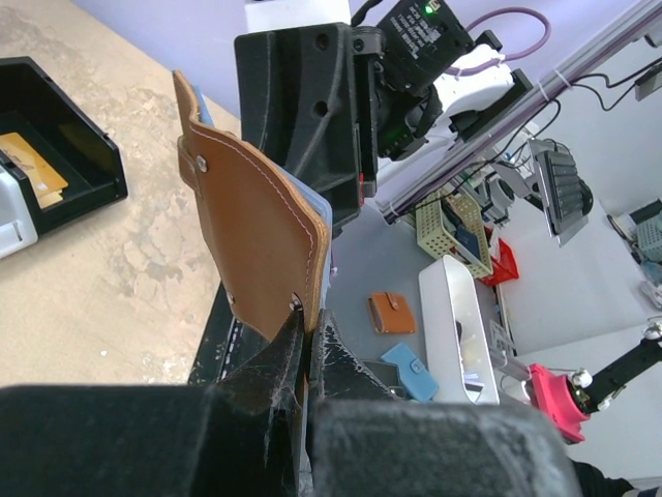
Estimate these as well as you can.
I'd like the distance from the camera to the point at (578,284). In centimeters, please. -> 267.1 centimeters.
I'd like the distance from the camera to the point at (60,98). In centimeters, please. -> 46.2 centimeters.
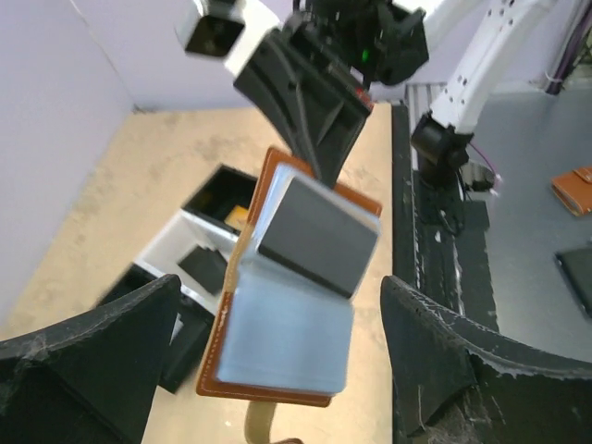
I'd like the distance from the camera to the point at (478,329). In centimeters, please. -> 9.1 centimeters.
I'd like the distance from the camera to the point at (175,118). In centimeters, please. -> 93.0 centimeters.
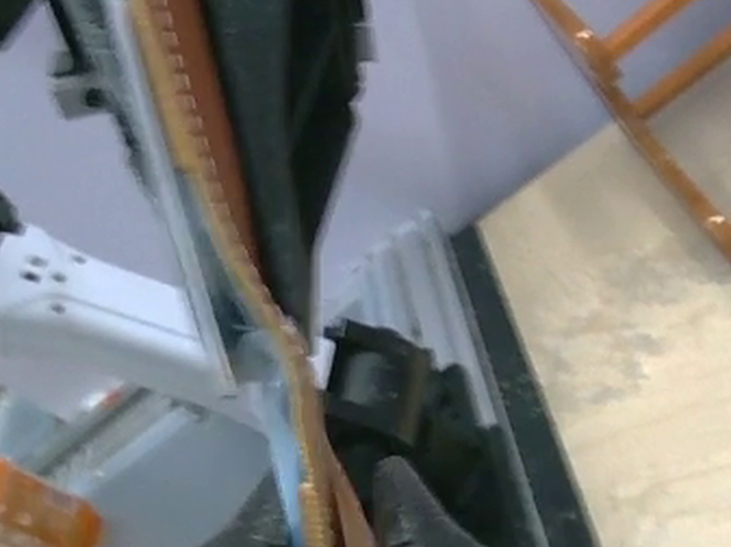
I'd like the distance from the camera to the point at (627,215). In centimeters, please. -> 63.5 centimeters.
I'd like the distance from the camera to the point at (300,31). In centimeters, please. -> 16.3 centimeters.
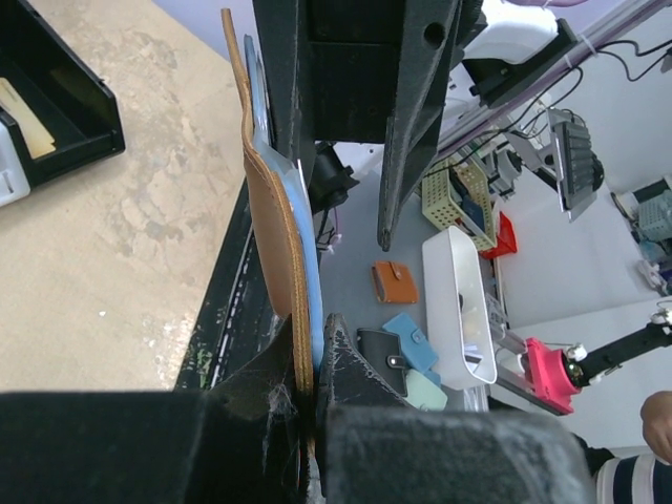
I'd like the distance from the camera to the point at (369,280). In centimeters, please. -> 74.3 centimeters.
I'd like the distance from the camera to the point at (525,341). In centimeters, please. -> 103.3 centimeters.
